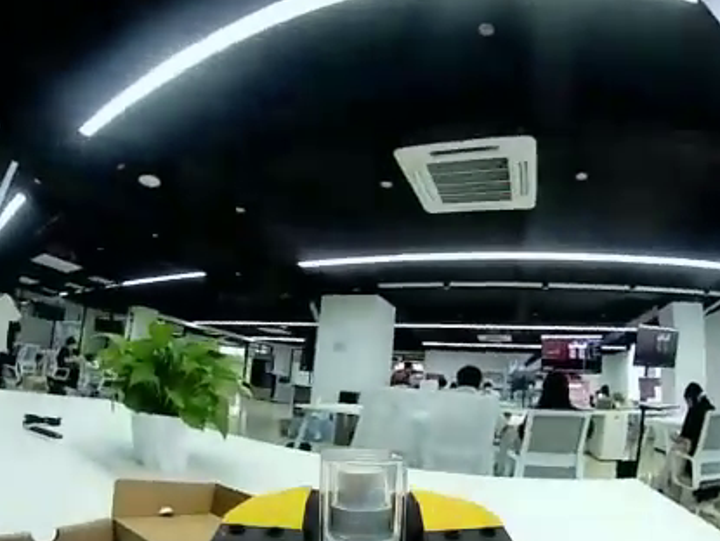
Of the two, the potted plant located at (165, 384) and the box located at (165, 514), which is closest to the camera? The box.
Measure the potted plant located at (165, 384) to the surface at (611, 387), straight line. 5.60m.
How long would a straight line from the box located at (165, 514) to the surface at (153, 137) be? 3.04m.
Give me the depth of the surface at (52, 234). 3.83m.
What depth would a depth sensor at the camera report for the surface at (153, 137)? 2.54m.
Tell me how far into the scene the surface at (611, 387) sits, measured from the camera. 4.23m.
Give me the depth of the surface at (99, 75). 1.84m.
